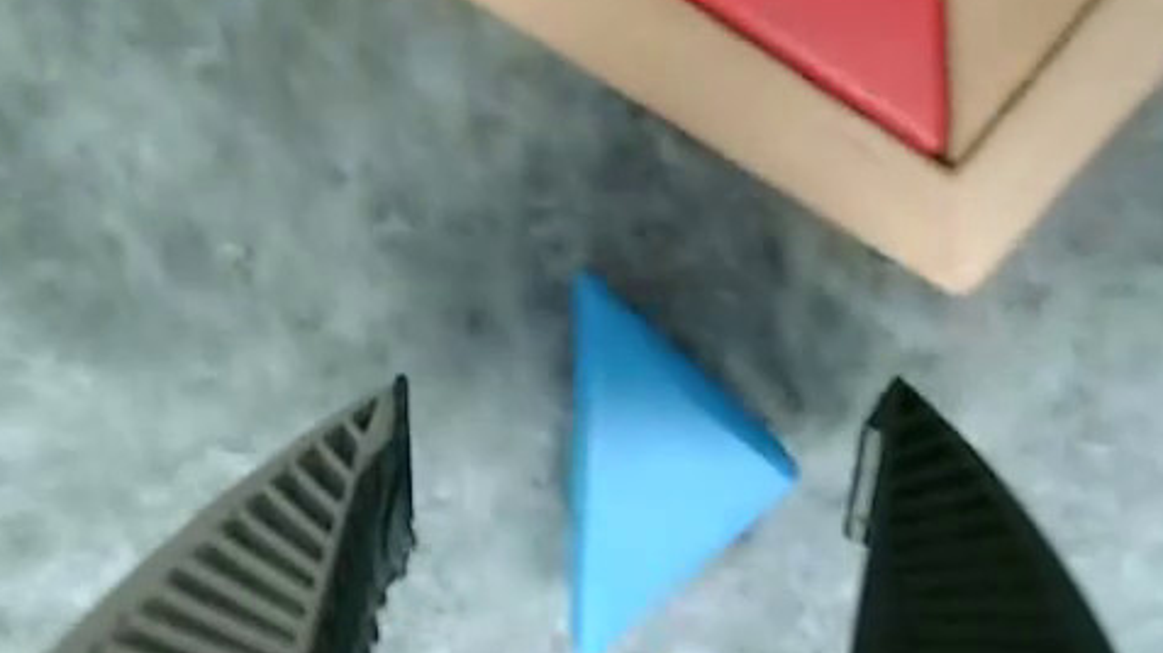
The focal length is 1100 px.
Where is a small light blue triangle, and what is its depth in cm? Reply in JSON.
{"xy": [657, 466], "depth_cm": 11.7}
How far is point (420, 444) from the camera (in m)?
0.122
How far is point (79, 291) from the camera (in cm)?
11.1
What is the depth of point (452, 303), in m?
0.115
